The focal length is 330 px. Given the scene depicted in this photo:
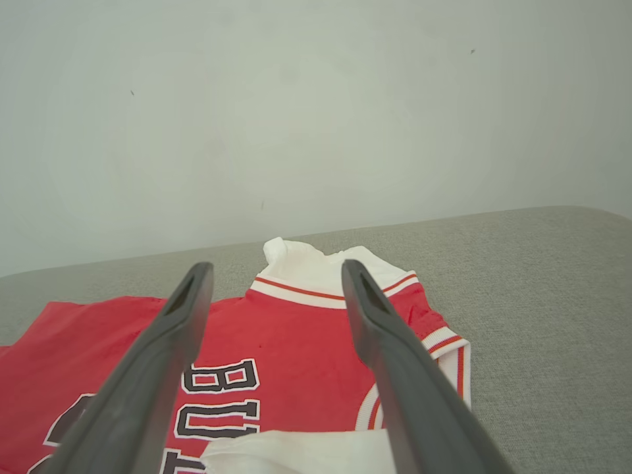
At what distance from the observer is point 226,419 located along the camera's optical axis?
206 millimetres

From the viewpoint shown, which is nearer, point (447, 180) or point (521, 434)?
point (521, 434)

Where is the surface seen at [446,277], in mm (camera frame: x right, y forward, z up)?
(125, 319, -39)

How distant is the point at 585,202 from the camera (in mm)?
614

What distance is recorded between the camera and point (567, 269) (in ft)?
1.019

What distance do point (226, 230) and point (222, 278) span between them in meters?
0.303

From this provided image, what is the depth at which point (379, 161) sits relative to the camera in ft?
1.971

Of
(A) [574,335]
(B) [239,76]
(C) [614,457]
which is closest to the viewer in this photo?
(C) [614,457]

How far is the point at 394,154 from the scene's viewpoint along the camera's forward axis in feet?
1.950

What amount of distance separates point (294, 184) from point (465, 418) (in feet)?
1.905

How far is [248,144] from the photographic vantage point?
1.950 feet

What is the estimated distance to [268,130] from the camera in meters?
0.584

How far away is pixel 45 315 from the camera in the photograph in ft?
1.092

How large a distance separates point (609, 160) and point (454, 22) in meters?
0.357

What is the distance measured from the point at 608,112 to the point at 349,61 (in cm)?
42.8

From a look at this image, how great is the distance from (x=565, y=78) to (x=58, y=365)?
773 millimetres

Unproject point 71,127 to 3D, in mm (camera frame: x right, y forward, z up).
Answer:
(-468, 589, 212)

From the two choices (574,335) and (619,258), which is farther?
(619,258)

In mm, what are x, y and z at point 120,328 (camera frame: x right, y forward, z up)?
(-191, 294, -89)

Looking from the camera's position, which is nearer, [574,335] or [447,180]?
[574,335]

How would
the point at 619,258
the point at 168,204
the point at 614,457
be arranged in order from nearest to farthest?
the point at 614,457 → the point at 619,258 → the point at 168,204

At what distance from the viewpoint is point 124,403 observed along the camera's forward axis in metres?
0.056

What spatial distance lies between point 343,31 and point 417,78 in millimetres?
138
